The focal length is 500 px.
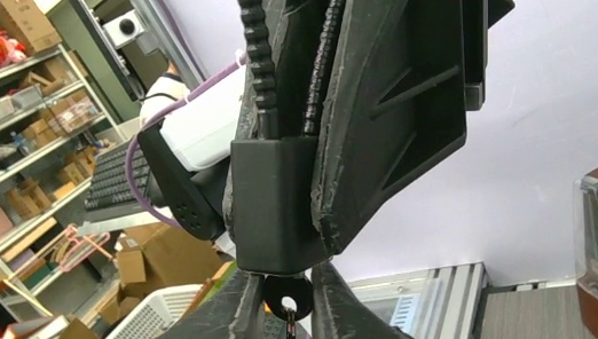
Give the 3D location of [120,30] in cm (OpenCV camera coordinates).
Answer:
(-27.6, -21.4, 78.3)

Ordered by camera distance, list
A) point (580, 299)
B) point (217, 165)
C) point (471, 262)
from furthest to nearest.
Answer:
point (471, 262)
point (580, 299)
point (217, 165)

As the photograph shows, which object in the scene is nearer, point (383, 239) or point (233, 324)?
point (233, 324)

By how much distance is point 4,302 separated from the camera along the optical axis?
3.436 metres

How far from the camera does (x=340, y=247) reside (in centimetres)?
11.3

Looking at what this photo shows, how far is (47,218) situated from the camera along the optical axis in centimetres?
381.0

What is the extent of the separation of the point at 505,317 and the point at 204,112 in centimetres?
50.2

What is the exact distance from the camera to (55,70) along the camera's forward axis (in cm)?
406.7

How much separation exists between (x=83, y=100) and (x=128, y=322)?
10.622ft

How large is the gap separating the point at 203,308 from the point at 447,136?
95 millimetres

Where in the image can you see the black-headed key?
(285, 297)

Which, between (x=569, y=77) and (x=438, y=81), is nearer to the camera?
(x=438, y=81)

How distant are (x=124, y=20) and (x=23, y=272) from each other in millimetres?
3405

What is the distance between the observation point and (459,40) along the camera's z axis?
15.1 cm

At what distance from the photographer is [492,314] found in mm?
674

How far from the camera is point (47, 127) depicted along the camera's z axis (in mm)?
3939

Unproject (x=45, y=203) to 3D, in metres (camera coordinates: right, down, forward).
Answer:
(-2.004, 0.270, 3.877)

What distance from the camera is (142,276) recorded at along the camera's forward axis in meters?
3.066
